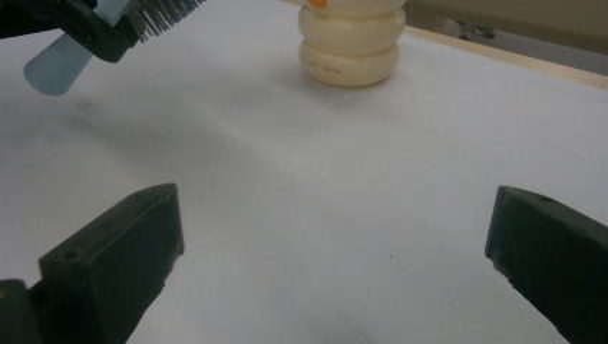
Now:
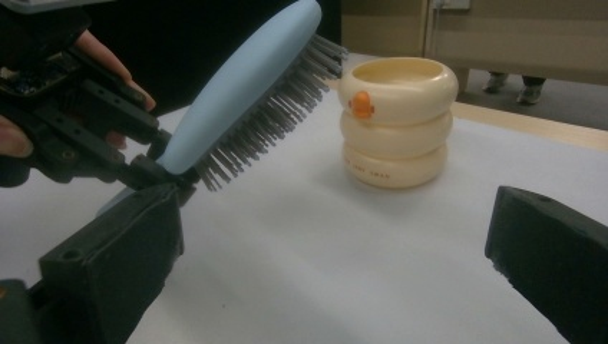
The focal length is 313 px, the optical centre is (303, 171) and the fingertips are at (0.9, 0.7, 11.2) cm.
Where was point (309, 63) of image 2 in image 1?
out of view
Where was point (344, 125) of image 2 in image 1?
[302, 21]
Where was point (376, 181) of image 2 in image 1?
[328, 78]
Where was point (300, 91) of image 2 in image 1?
out of view
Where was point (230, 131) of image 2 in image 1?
out of view
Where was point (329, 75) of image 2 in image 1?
out of view
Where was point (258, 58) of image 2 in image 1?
out of view
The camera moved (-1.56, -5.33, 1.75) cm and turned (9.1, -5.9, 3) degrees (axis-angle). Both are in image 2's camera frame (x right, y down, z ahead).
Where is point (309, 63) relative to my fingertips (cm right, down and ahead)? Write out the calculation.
In image 1: out of view, so can't triangulate
Depth ≈ 15.8 cm
Right of the camera = (x − centre x) × depth ÷ focal length = (309 − 303) × 15.8 ÷ 313 = 0.3 cm
Down from the camera = (y − centre y) × depth ÷ focal length = (63 − 171) × 15.8 ÷ 313 = -5.5 cm
Offset = (right, down, depth) − fingertips = (0.3, -5.5, 15.8) − (0.9, 0.7, 11.2) = (-0.6, -6.2, 4.6) cm
If I closed now, would that point be between the fingertips? no
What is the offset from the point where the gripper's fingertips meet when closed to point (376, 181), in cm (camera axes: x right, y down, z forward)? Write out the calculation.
In image 1: (328, 78)
Lens distortion: small
With the camera's turn undone = (328, 78) rotated by (-9.1, 5.9, -3) degrees = (356, 127)
Parallax in y = 127 − 181 = -54 px
Pixels from centre = 127 − 171 = -44 px
Depth = (focal length × move down − pixels from centre × move ahead) ÷ parallax = (313 × (-5.33) − (-44) × 1.75) ÷ (-54) = (-1668.29 − (-77)) ÷ (-54) = -1591.29 ÷ (-54) = 29.5 cm
Right of the camera = (x − centre x) × depth ÷ focal length = (376 − 303) × 29.5 ÷ 313 = 6.9 cm
Down from the camera = (y − centre y) × depth ÷ focal length = (181 − 171) × 29.5 ÷ 313 = 0.9 cm
Offset = (right, down, depth) − fingertips = (6.9, 0.9, 29.5) − (0.9, 0.7, 11.2) = (6.0, 0.2, 18.3) cm
If I closed now, would that point be between the fingertips? no
